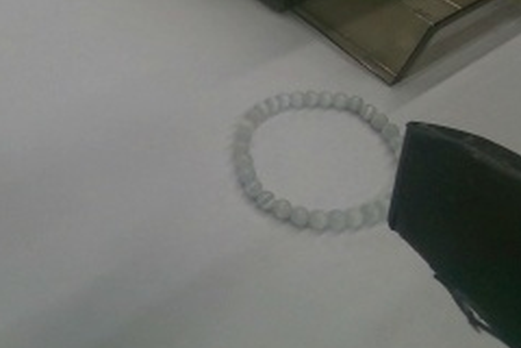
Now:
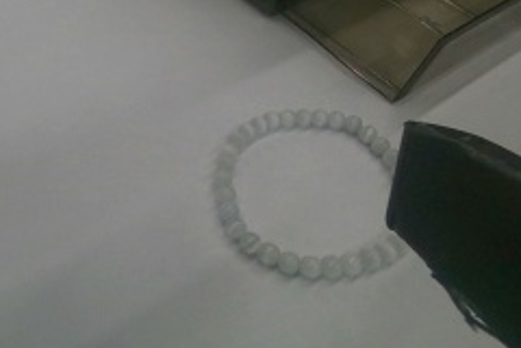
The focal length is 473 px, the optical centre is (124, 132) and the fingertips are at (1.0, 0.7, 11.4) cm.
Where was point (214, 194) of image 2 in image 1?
[233, 161]
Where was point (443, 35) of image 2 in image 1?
[434, 24]
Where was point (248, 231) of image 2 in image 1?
[264, 190]
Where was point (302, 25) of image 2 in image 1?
[310, 19]
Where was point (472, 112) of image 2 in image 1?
[462, 95]
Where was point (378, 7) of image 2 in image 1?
[379, 3]
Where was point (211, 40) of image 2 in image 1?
[227, 33]
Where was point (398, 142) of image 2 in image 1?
[397, 124]
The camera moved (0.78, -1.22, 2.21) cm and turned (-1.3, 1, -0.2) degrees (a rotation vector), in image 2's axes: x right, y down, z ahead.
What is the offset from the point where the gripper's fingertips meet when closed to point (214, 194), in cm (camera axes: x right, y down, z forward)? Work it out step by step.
Match in image 1: (233, 161)
Lens distortion: small
With the camera's turn undone = (233, 161) rotated by (1.3, -1, 0.2) degrees = (224, 151)
Parallax in y = 151 − 194 = -43 px
Pixels from centre = 151 − 132 = 19 px
Depth = (focal length × move down − pixels from centre × move ahead) / parallax = (473 × (-1.22) − 19 × 2.21) / (-43) = (-577.06 − 41.99) / (-43) = -619.05 / (-43) = 14.4 cm
Right of the camera = (x − centre x) × depth / focal length = (214 − 124) × 14.4 / 473 = 2.7 cm
Down from the camera = (y − centre y) × depth / focal length = (194 − 132) × 14.4 / 473 = 1.9 cm
From the fingertips = (right, down, depth) − fingertips = (2.7, 1.9, 14.4) − (1.0, 0.7, 11.4) = (1.7, 1.2, 3.0) cm
Would closing now pinch that exact spot? no
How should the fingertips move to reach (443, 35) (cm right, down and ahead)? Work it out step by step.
Match in image 1: (434, 24)
Lens distortion: small
With the camera's turn undone = (434, 24) rotated by (1.3, -1, 0.2) degrees = (424, 15)
Parallax in y = 15 − 35 = -20 px
Pixels from centre = 15 − 132 = -117 px
Depth = (focal length × move down − pixels from centre × move ahead) / parallax = (473 × (-1.22) − (-117) × 2.21) / (-20) = (-577.06 − (-258.57)) / (-20) = -318.49 / (-20) = 15.9 cm
Right of the camera ≈ 10.9 cm
Down from the camera ≈ -3.3 cm
From the fingertips = (right, down, depth) − fingertips = (10.9, -3.3, 15.9) − (1.0, 0.7, 11.4) = (9.9, -4.0, 4.5) cm
Would closing now pinch that exact spot? no
